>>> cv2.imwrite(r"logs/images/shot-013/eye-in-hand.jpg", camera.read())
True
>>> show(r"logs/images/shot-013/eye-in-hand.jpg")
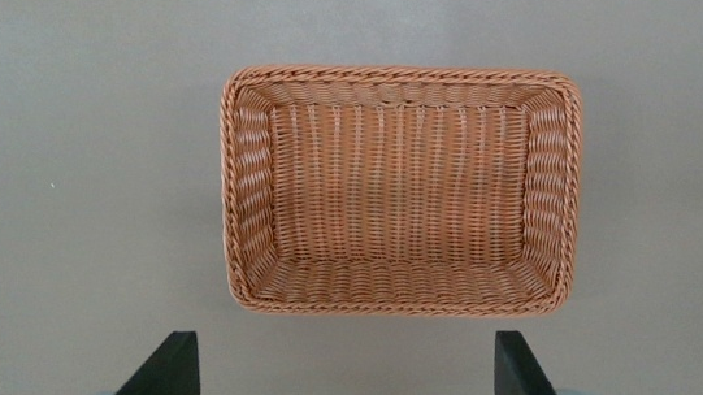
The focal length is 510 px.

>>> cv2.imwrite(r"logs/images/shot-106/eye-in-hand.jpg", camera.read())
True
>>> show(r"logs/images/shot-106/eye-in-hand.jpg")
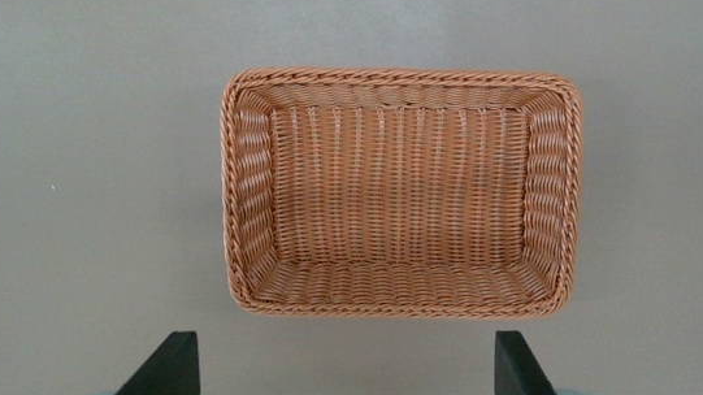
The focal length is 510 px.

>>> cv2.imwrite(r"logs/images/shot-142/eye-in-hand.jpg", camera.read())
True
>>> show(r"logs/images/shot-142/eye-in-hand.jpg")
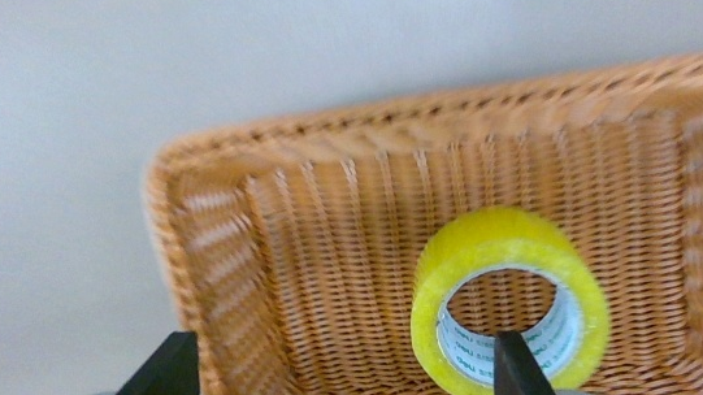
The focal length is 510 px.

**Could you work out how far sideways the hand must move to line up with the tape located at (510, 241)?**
right 79 mm

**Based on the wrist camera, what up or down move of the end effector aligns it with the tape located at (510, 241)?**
up 6 mm

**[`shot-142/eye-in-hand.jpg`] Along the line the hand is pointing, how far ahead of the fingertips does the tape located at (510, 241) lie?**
around 104 mm

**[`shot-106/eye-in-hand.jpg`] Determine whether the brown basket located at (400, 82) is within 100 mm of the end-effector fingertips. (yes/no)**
no

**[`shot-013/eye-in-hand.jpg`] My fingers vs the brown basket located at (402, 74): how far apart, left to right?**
right 31 mm

